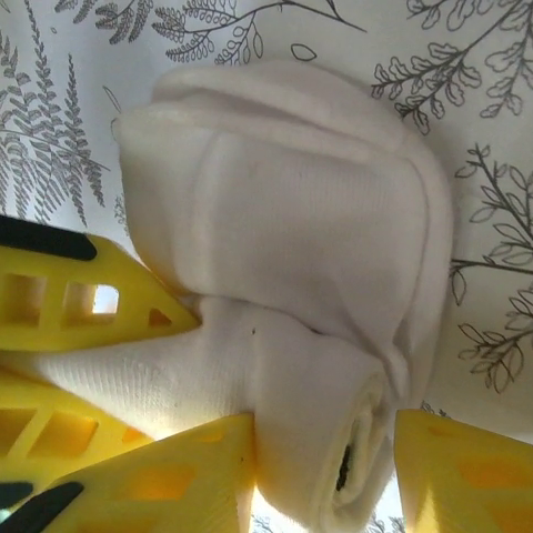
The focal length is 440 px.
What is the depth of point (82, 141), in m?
0.150
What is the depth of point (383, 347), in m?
0.091
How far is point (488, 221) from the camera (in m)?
0.078
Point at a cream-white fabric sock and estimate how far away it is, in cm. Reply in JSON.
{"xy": [294, 222], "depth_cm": 9.1}
